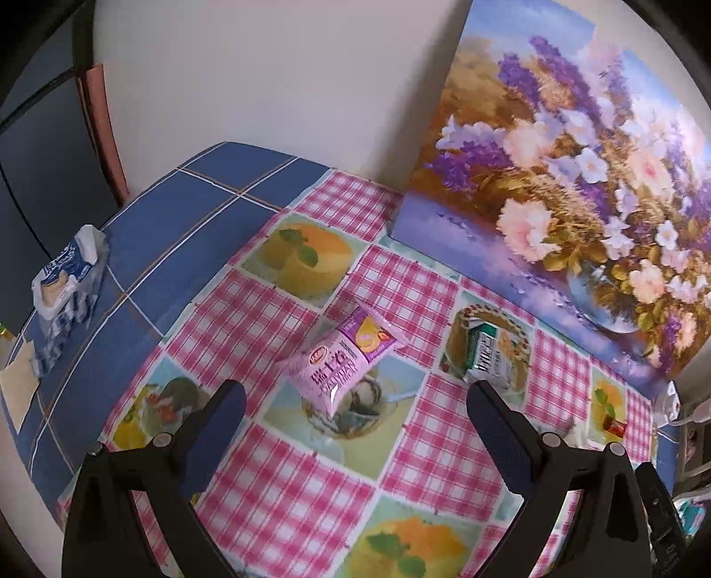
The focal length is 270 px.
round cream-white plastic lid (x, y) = not in the image
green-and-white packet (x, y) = (487, 356)
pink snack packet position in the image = (342, 363)
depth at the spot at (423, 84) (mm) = 277
